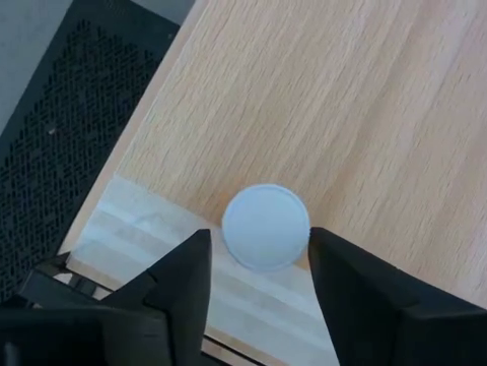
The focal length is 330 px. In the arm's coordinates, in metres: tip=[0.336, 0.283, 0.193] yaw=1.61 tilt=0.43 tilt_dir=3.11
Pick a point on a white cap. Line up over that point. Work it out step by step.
White cap: pixel (265, 220)
Going straight down, the gripper lands at: (260, 243)
Error right in the picture: about 0.000 m
Error up in the picture: about 0.008 m
Picture right, in the arm's axes = (cos(yaw), sin(yaw)) = (cos(1.61), sin(1.61)) = (-0.039, 0.999)
Picture up, in the arm's axes = (-sin(yaw), cos(yaw)) = (-0.999, -0.039)
Move = error right * picture right + error up * picture up = 0.000 * (-0.039, 0.999) + 0.008 * (-0.999, -0.039) = (-0.008, 0.000) m
New position = tip + move = (0.336, 0.283) + (-0.008, 0.000) = (0.328, 0.283) m
Distance to move = sqrt((-0.008)^2 + 0.000^2) = 0.008 m
Lined up already (within 0.02 m)? 0.008 < 0.02, so yes
